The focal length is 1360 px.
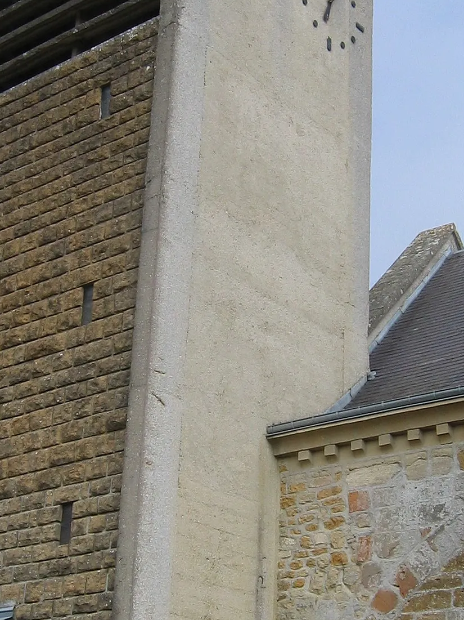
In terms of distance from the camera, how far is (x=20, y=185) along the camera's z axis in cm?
1372

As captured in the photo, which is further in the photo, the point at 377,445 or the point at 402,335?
the point at 402,335

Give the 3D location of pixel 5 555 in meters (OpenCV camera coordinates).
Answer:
(-1.99, 2.16, 11.88)

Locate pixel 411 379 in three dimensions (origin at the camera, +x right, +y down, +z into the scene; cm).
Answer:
(171, 66, 1288)

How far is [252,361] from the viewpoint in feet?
41.1

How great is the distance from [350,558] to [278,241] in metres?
3.32

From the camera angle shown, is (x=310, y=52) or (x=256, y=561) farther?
(x=310, y=52)

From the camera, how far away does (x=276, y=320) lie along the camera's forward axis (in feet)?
42.6

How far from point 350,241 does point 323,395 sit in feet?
6.28

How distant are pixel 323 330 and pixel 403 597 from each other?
130 inches

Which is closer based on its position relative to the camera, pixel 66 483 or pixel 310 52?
pixel 66 483

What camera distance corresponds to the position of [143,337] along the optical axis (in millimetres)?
11581

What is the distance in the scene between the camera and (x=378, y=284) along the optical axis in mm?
16127

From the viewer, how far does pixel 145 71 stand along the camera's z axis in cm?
1292

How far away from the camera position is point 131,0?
13.5 m

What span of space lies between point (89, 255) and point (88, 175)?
0.89 metres

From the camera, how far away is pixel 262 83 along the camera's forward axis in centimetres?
1368

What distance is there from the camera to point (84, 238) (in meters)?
12.7

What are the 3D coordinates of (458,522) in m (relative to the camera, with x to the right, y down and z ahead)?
(1.86, 1.75, 11.07)

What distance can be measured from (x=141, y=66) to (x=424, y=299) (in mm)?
4599

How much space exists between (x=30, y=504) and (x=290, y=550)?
2.35 metres
